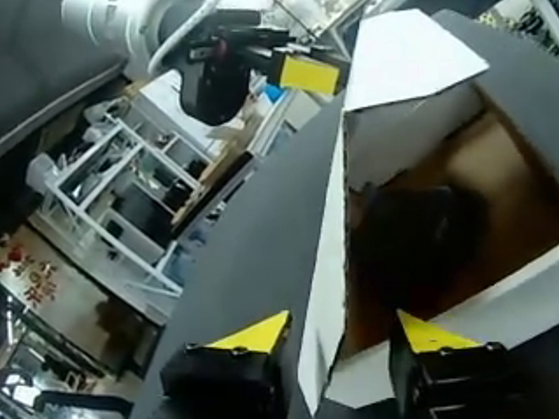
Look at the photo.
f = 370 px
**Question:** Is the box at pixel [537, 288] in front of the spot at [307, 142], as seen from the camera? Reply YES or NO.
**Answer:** YES

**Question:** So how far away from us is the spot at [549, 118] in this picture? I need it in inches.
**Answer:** 7.6 in

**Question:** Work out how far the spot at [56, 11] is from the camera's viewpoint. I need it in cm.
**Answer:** 308.3 cm

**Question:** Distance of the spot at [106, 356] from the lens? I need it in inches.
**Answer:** 126.0 in

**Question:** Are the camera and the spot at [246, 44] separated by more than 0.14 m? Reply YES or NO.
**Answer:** YES

